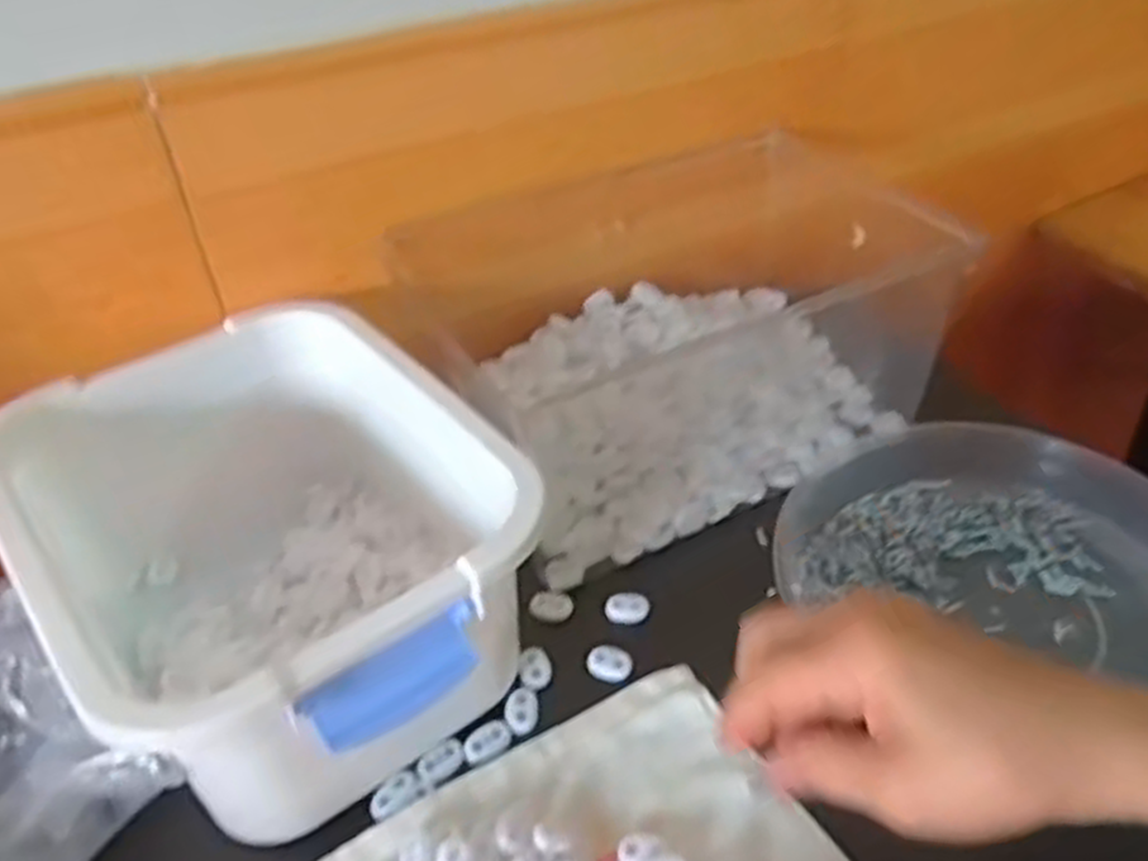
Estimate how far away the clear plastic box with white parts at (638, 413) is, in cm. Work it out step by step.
Opposite edges: (514, 440), (950, 216)
Physical span ≈ 31.5 cm
Span in the image = √((950 − 514)² + (440 − 216)²) = 490 px
Focal length ≈ 950 px
Depth = focal length × physical span / span in the image = 950 × 31.5 / 490 = 61.1 cm
